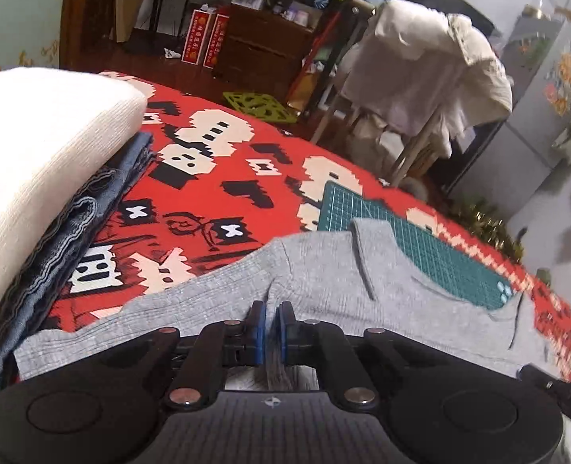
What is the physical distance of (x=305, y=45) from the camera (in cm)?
137.7

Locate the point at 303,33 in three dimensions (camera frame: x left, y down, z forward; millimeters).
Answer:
(-110, -1069, 1333)

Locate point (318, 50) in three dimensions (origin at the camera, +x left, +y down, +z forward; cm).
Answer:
(-18.3, -96.9, 136.0)

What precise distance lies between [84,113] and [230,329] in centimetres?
13.5

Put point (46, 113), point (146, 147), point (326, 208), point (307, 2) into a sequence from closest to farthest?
1. point (46, 113)
2. point (146, 147)
3. point (326, 208)
4. point (307, 2)

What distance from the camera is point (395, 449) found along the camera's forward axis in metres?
0.041

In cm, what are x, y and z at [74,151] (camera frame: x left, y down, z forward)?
(10.1, -4.0, 11.2)

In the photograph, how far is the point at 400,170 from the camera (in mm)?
996

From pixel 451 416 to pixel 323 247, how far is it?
6.84 inches

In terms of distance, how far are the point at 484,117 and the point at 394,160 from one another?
0.583 m

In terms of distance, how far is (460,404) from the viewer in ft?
0.161

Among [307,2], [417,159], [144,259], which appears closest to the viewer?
[144,259]

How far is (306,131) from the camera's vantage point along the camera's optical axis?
1424mm

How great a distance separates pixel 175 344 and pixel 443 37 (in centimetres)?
86.7

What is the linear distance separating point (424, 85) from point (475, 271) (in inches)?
27.74

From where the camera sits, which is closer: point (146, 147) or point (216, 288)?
point (216, 288)

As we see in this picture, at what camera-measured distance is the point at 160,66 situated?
151.5 centimetres

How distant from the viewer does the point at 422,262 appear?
266 mm

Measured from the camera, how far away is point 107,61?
4.584 feet

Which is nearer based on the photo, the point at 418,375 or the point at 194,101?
the point at 418,375

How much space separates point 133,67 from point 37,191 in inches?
72.62

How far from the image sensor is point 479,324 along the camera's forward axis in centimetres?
22.3
